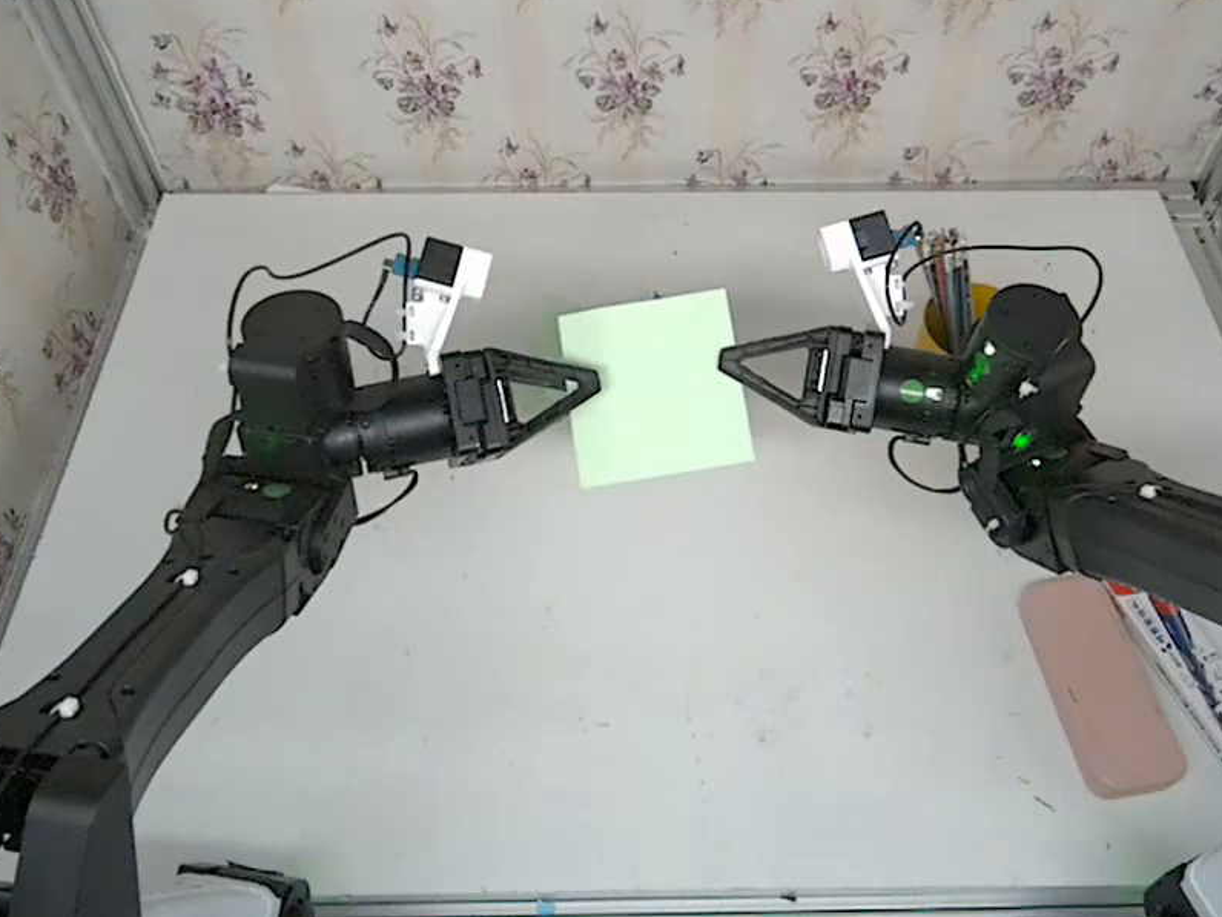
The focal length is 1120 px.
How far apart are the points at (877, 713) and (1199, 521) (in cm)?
38.1
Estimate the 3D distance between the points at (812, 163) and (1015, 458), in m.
0.606
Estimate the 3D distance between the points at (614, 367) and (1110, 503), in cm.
31.7
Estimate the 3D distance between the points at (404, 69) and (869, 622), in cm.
70.5
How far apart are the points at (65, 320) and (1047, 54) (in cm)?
102.9
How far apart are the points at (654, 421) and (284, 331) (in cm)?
25.1
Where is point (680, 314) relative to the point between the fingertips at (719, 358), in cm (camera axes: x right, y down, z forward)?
-2.6, -3.0, 0.8
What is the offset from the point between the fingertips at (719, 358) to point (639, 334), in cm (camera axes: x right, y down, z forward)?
-5.4, -1.6, 1.1
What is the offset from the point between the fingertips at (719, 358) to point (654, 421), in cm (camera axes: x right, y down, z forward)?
-4.4, 4.2, -0.1
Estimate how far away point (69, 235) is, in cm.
111.9
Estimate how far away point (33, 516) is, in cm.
102.5
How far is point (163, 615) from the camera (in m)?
0.525
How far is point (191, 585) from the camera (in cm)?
54.6
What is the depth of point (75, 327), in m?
1.127
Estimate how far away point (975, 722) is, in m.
0.870
